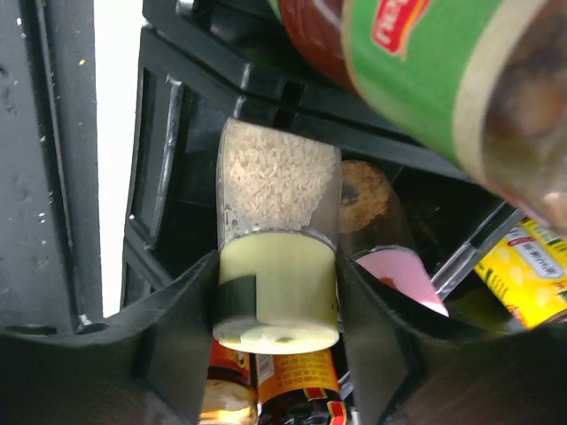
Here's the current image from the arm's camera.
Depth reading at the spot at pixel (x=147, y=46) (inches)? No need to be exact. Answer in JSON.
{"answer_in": 5}
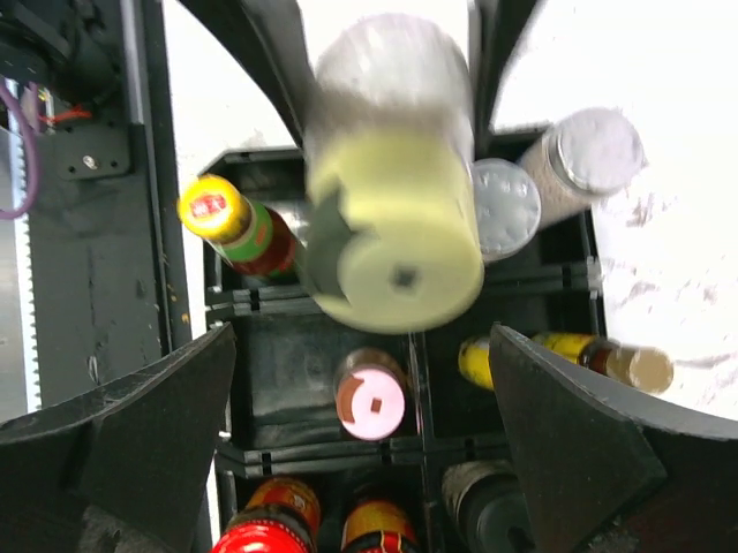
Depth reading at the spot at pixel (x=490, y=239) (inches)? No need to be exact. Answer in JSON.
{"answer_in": 11}
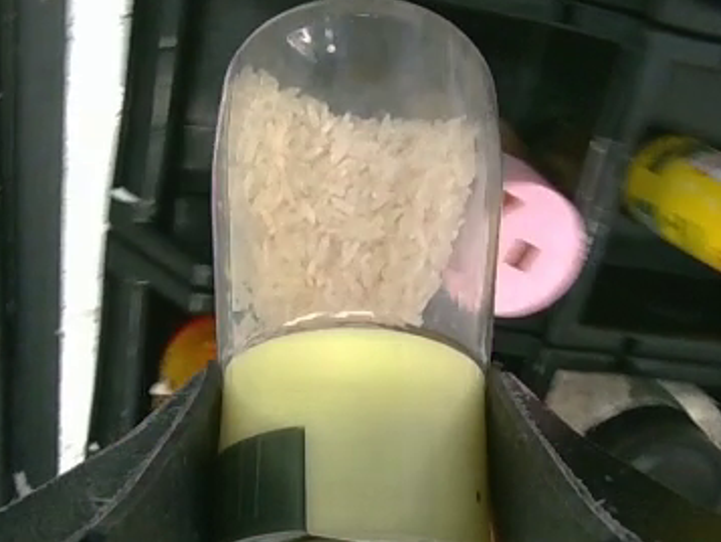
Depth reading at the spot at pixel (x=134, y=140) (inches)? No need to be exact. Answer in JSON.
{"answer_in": 12}
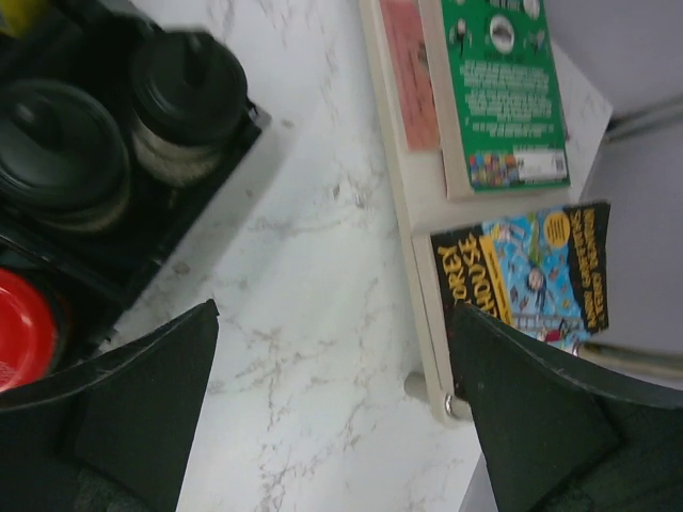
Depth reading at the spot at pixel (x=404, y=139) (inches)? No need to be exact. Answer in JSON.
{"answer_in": 13}
